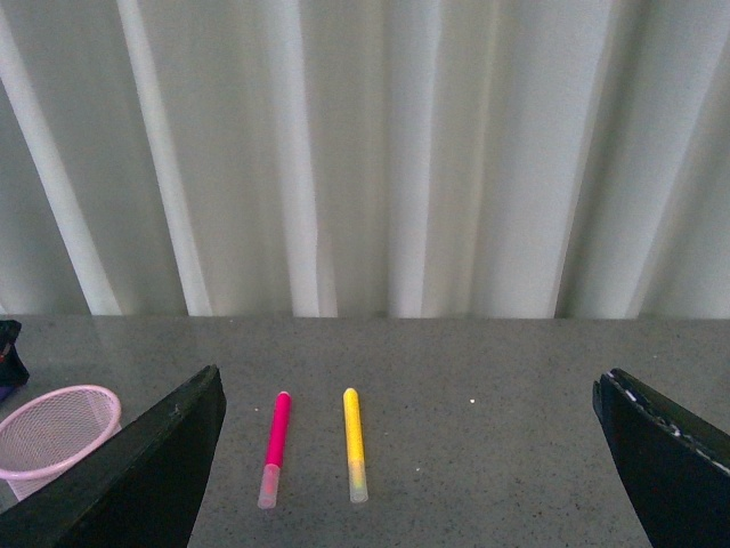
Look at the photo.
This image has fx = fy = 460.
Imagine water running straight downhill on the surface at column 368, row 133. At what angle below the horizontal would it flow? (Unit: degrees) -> 86 deg
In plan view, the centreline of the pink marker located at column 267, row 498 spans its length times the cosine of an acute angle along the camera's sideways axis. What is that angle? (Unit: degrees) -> 88 deg
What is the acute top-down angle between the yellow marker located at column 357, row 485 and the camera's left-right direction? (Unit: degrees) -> 85 deg
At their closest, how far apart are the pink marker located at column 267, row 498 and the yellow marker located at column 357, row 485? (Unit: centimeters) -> 5.8 cm
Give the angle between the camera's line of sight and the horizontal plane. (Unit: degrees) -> 27 deg
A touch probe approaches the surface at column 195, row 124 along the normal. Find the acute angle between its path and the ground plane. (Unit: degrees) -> 3 deg
